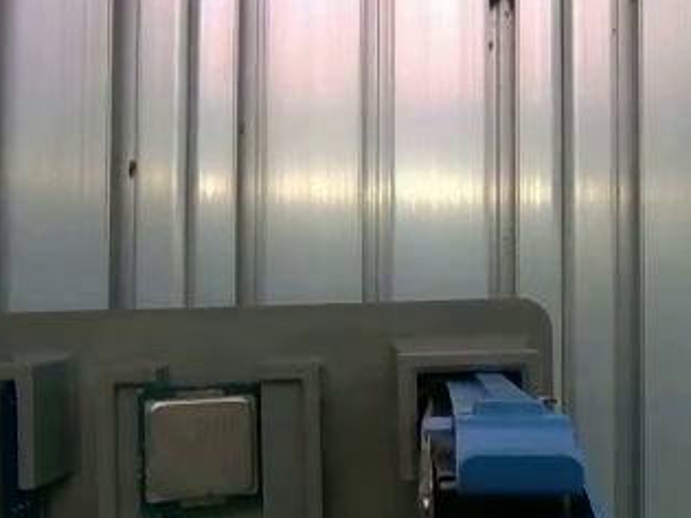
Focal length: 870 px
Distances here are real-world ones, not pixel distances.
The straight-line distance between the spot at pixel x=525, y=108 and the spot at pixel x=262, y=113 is 8.4 cm.
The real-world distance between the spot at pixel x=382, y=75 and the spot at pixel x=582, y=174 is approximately 7.2 cm.
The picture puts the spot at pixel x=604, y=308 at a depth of 27.2 cm.
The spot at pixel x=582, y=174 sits 27.5 cm from the camera.
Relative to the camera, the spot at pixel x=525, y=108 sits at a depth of 27.7 cm.
